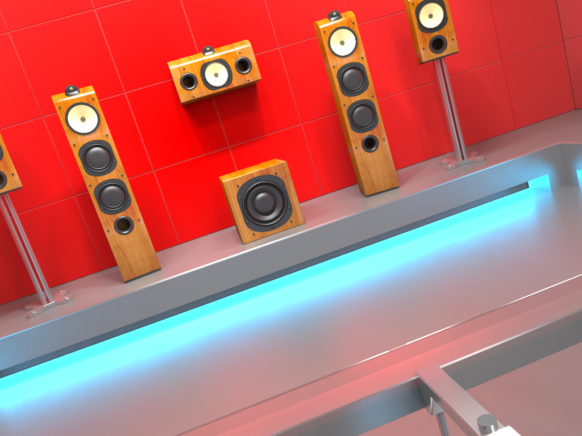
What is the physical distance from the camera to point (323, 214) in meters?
2.86

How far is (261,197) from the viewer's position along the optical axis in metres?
2.71

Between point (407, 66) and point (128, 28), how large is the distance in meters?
1.80

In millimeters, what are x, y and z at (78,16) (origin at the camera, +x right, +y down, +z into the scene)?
(-1245, -1182, 2956)

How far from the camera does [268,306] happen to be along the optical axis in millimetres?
2442

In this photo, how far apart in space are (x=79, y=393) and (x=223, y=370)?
68 centimetres

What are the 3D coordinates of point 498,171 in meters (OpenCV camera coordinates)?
(1.14, -0.26, 2.77)

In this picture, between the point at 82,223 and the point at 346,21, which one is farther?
the point at 82,223

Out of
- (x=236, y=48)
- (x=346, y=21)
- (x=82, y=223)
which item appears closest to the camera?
(x=346, y=21)

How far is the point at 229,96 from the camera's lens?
3194 mm

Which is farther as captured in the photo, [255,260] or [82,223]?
[82,223]

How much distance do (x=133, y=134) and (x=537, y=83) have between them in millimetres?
2812

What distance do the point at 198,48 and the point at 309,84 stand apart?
2.42 feet

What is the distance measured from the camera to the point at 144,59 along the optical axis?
3062 millimetres

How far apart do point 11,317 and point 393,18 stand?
2930 mm

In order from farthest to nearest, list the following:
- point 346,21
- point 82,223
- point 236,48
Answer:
point 82,223
point 236,48
point 346,21

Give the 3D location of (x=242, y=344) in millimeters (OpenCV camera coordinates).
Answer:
(-204, 532, 2120)

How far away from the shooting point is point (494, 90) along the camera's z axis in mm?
3545

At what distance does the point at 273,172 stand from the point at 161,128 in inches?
35.2

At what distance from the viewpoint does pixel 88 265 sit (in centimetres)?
318

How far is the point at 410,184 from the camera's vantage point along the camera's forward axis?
293 centimetres

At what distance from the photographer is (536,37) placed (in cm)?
355
